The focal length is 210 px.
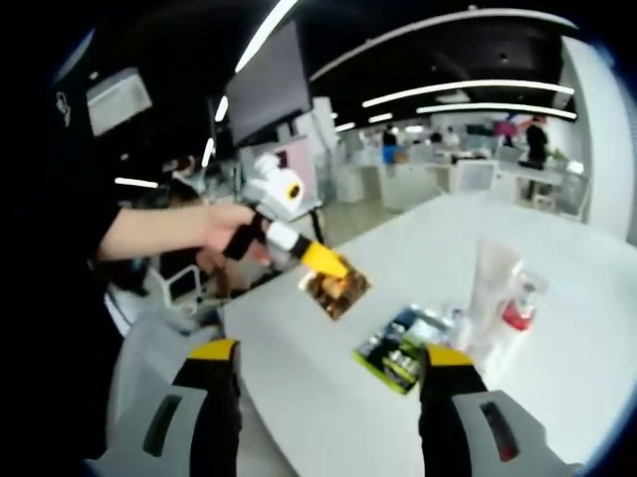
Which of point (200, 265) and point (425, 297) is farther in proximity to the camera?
point (200, 265)

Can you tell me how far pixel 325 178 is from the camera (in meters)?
3.987

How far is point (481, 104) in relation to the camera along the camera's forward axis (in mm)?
2865

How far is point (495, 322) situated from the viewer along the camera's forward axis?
0.558 ft

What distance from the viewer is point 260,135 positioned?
0.671 meters

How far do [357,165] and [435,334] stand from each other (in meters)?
3.345

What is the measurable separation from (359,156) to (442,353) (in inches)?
137.51

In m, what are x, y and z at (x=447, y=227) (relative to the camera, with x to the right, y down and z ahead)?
(0.405, -0.076, 0.656)

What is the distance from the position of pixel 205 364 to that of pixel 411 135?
5.353 meters

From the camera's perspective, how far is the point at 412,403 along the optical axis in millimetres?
205

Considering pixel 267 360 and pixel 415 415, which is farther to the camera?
pixel 267 360

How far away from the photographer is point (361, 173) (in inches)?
136.68

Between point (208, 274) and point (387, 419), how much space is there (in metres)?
1.627

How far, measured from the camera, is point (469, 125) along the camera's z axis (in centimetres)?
330.9

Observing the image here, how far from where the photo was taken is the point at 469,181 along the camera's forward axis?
1427mm

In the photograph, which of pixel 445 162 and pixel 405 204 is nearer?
pixel 445 162

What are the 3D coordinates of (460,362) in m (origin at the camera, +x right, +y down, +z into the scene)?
(0.063, 0.055, 0.078)
